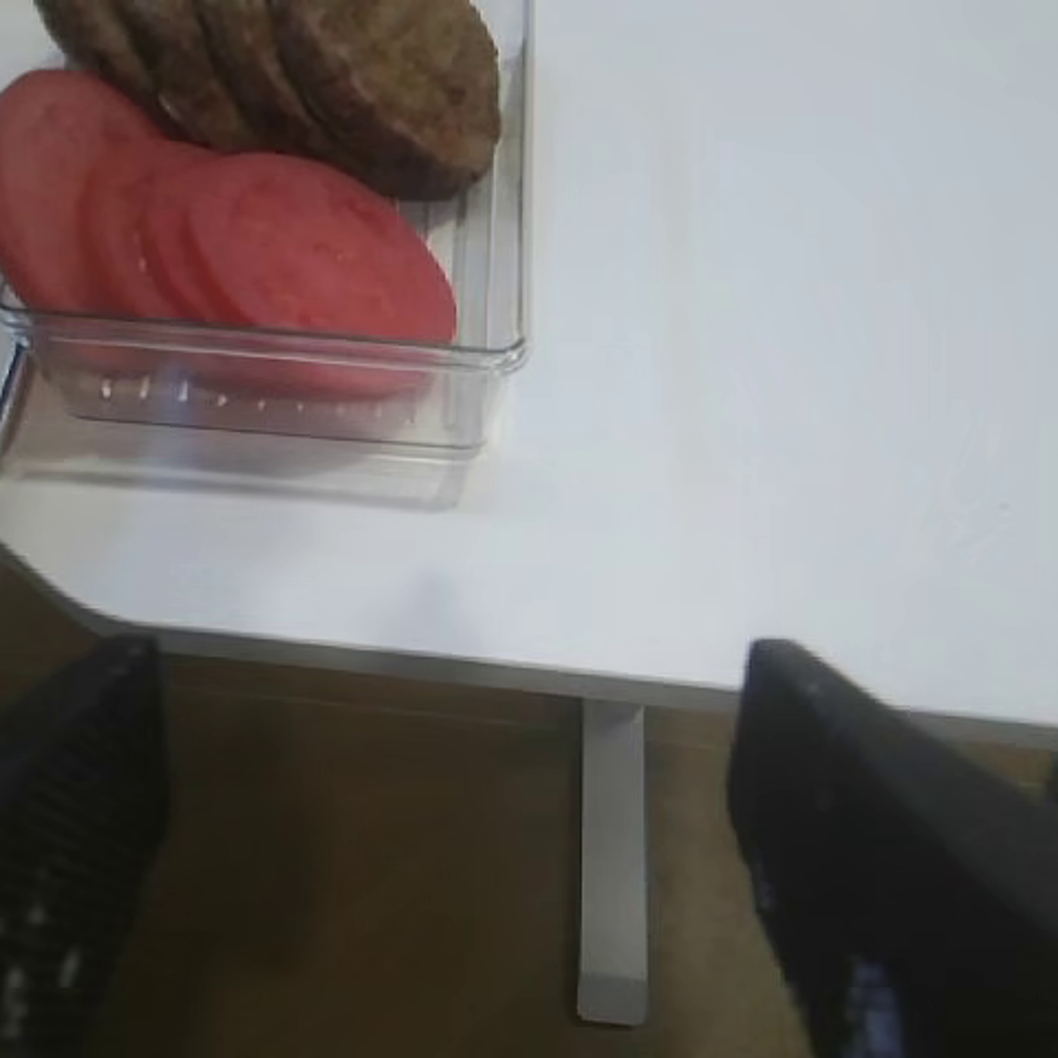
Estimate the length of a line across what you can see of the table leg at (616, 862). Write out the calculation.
Physical size ≈ 6.8 cm
Edge pixels: (580, 862), (646, 862)
Size in the image = 646 - 580 = 66 px
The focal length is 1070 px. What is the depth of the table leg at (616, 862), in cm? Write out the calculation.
Depth = focal length × physical size / size in the image = 1070 × 6.8 / 66 = 110.2 cm
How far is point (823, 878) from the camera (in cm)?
9.8
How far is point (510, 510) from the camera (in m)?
0.303
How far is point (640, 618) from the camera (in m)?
0.289
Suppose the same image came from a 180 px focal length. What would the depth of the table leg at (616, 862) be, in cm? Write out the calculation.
Depth = focal length × physical size / size in the image = 180 × 6.8 / 66 = 18.5 cm
